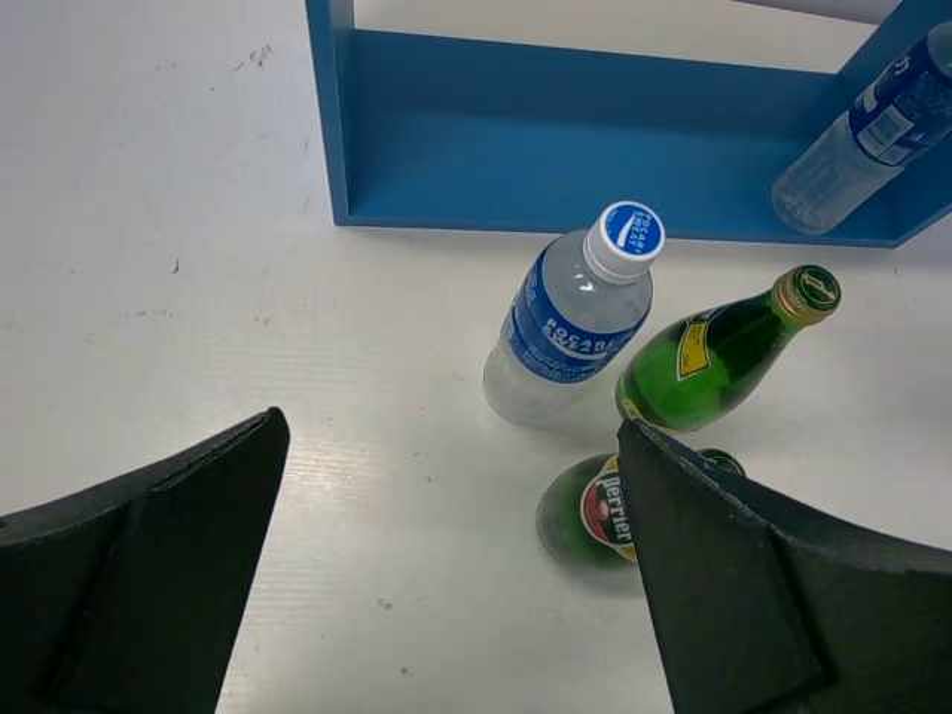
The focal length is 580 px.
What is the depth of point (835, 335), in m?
0.491
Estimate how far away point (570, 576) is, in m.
0.389
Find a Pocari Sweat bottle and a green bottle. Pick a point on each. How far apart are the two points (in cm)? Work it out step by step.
Pocari Sweat bottle: at (583, 298), depth ≈ 26.8 cm
Green bottle: at (583, 527), depth ≈ 30.8 cm
Difference in the image plane ≈ 11.7 cm
Depth difference = 30.8 − 26.8 = 4.0 cm
Distance = √(difference in the image plane² + depth difference²) = √(11.7² + 4.0²) = 12.4 cm
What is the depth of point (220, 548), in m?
0.114
